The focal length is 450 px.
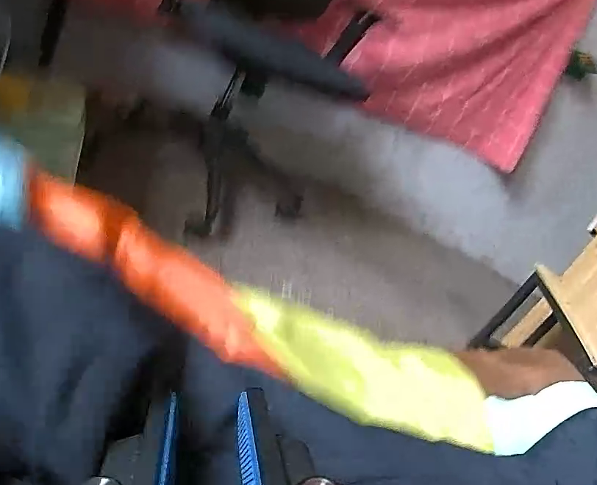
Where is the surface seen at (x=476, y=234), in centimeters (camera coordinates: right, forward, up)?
(82.6, 196.0, 5.3)

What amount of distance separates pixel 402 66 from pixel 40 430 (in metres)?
1.621

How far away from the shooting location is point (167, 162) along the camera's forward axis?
4.203 feet

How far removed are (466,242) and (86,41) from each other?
1.741 metres

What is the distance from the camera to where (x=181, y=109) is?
1445 millimetres

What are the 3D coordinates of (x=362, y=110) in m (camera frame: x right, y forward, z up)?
(0.244, 1.571, 0.474)

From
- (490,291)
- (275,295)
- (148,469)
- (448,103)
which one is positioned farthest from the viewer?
(490,291)

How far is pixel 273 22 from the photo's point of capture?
1256mm

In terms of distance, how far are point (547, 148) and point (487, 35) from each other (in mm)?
607

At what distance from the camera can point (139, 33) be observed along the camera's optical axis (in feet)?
4.237

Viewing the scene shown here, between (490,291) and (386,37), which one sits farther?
(490,291)

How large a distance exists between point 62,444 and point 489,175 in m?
1.969

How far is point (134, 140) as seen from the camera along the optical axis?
129.5cm

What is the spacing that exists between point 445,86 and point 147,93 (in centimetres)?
107.5

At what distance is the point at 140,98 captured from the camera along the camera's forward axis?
4.647 ft

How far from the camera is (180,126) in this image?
122.2 centimetres

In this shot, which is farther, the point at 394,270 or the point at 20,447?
the point at 394,270

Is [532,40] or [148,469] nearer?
[148,469]

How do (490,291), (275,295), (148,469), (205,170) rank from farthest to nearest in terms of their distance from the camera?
(490,291) > (205,170) > (275,295) > (148,469)

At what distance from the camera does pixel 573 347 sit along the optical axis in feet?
3.033

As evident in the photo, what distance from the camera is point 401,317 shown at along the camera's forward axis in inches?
51.84

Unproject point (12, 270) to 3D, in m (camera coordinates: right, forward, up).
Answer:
(-0.078, 0.105, -0.007)

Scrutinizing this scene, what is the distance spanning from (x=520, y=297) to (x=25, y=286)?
3.919 ft
